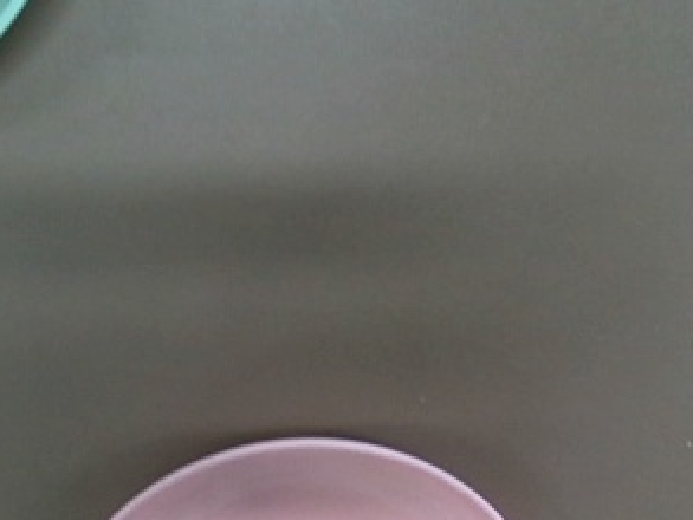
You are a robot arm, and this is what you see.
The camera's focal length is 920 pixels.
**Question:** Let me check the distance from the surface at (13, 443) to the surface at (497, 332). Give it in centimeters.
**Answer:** 18.7 cm

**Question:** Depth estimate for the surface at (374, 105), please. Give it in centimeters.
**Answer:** 32.8 cm

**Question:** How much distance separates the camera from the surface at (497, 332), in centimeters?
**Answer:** 34.8 cm

